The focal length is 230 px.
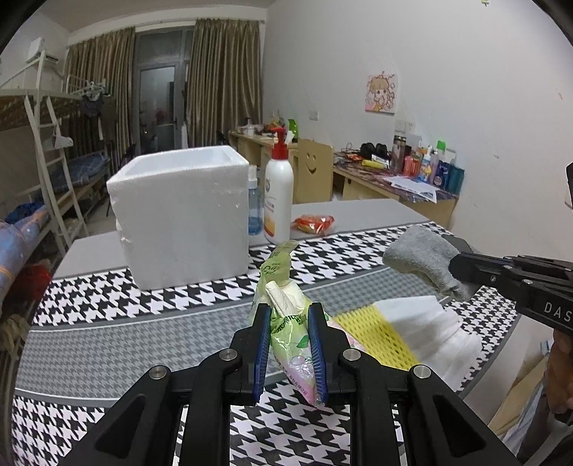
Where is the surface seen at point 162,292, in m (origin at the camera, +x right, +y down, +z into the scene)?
(-0.171, 0.078, 0.281)

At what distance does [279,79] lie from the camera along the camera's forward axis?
2695 millimetres

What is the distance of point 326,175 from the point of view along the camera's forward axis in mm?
1151

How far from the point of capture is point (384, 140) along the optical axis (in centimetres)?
143.7

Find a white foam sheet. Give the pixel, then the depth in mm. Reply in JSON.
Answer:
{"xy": [438, 327], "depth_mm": 244}

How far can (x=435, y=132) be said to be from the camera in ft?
3.462

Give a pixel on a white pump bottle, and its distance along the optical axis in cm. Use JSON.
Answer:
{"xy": [278, 197], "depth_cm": 36.6}

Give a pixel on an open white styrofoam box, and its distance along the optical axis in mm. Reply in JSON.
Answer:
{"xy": [184, 217], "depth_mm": 253}

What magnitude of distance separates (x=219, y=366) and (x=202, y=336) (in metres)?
0.185

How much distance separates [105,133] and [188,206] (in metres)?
3.387

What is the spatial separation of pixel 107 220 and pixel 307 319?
2861mm

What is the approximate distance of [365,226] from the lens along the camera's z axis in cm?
50.3

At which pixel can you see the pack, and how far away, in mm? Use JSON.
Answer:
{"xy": [291, 335], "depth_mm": 103}

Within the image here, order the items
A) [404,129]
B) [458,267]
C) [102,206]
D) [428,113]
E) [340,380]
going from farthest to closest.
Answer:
[102,206], [404,129], [428,113], [458,267], [340,380]

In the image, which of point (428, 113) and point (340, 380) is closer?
point (340, 380)

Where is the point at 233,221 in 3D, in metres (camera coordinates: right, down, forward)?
(-0.065, -0.015, 0.281)

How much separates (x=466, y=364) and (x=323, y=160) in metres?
1.094

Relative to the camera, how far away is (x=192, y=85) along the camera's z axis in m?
2.824

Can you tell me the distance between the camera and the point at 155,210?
0.235m

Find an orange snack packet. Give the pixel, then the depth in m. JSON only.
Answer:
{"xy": [313, 224], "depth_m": 0.447}

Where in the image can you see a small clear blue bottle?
[255, 209]

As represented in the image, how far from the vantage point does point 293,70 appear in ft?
7.642

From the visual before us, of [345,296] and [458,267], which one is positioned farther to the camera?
[345,296]
